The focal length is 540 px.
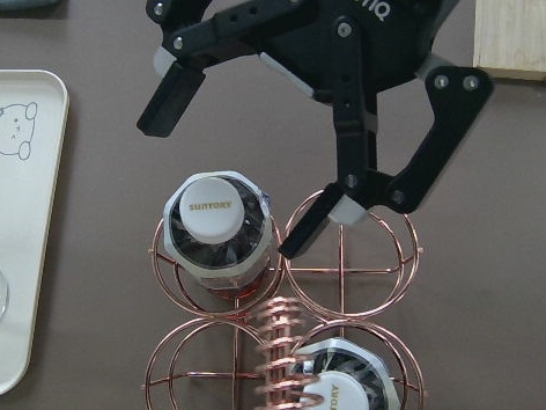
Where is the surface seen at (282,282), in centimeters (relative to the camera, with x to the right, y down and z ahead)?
(0.8, 6.6, 46.2)

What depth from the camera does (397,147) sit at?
0.486 m

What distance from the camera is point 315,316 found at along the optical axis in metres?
0.450

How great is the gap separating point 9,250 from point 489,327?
1.392 ft

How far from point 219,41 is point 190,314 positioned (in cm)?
30.1

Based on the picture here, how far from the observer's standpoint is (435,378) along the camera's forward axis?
43.4 centimetres

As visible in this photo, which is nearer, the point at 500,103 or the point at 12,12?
the point at 500,103

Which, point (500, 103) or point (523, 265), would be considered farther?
point (500, 103)

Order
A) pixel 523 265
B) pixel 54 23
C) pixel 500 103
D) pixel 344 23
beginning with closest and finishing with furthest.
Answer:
pixel 344 23
pixel 523 265
pixel 500 103
pixel 54 23

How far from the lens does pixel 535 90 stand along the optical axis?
1.610 ft

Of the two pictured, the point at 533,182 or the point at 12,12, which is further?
the point at 12,12

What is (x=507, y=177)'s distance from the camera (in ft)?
1.549

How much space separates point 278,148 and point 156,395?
0.240m

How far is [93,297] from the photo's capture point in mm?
470

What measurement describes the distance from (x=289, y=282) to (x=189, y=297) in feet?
0.291

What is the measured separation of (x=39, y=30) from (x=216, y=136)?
0.222m

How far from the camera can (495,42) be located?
487mm

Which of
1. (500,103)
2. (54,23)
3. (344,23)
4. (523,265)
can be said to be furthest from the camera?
(54,23)

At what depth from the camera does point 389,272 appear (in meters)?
0.458

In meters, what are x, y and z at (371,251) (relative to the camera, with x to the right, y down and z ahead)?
(0.084, 0.040, 0.464)

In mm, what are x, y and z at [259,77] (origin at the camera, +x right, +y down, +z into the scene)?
(-13, -121, 514)

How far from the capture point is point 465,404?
1.401 feet

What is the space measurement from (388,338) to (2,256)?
1.152ft
